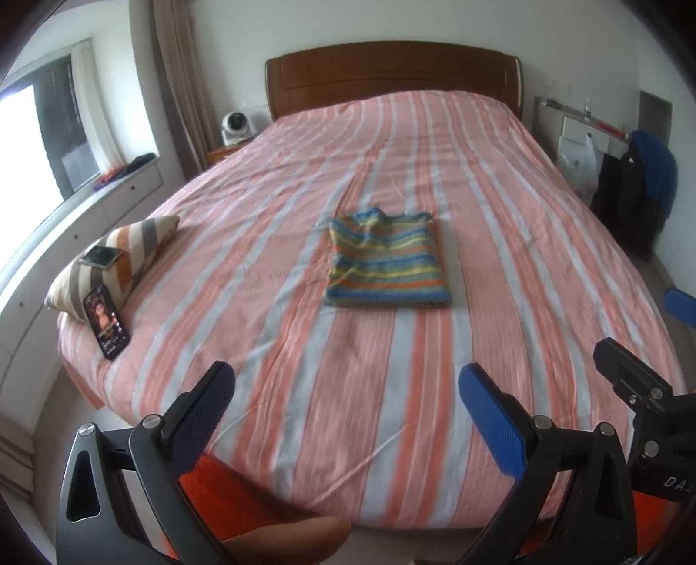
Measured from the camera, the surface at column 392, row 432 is 217 mm away.
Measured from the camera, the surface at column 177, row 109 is 1825 mm away.
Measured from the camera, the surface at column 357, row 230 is 441 mm away.
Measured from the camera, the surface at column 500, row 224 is 444 mm away.
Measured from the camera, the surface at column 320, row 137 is 1085 mm away.
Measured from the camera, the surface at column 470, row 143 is 921 mm away.
